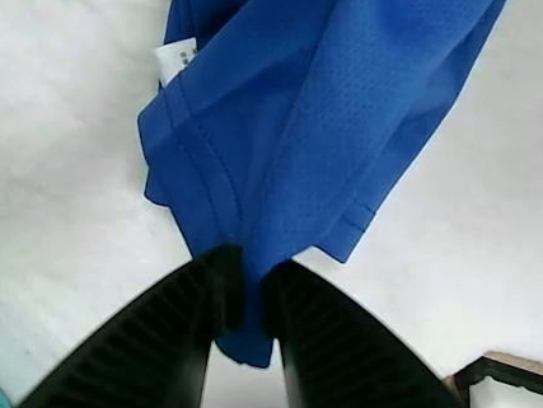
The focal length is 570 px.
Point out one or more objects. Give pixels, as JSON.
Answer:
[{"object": "small white tag", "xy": [174, 62]}]

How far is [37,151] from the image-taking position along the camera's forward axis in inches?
8.10

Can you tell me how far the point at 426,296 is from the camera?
0.23 m

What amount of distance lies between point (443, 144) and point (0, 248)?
170mm

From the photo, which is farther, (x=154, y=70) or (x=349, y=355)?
(x=154, y=70)

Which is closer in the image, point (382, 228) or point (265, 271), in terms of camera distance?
point (265, 271)

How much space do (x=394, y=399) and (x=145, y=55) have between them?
143 millimetres

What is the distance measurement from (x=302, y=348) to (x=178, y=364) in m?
0.02

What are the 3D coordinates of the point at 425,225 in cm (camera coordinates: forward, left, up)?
(21.4, -5.7, -0.8)

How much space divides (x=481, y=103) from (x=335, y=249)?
73mm

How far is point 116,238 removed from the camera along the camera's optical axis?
0.22 m

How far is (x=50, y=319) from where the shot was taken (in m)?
0.24

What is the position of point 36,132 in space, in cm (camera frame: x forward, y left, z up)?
(20.3, 8.3, 2.5)

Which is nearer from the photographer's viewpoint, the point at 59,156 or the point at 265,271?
the point at 265,271

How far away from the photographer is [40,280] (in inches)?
8.98

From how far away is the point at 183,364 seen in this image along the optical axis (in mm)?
98

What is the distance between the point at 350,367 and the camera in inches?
3.76

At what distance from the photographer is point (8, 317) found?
23.6 cm
